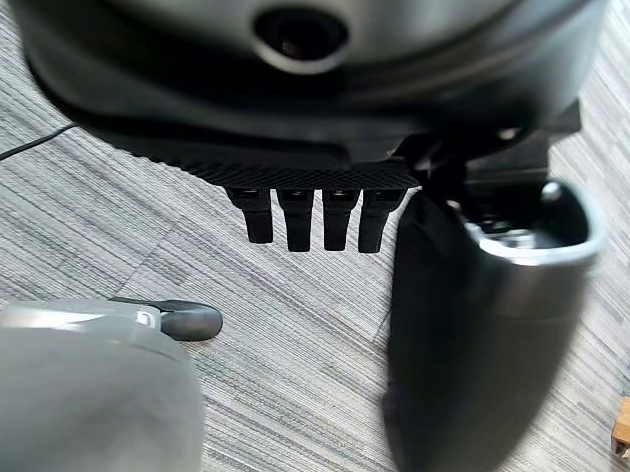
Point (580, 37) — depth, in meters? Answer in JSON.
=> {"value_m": 0.069}
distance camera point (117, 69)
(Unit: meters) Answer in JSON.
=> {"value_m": 0.063}
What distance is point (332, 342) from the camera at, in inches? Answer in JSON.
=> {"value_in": 25.8}
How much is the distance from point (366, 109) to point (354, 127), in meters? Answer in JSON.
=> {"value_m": 0.004}
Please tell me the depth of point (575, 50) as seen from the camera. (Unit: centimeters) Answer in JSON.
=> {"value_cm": 7.0}
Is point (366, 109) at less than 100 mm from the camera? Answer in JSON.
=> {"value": true}
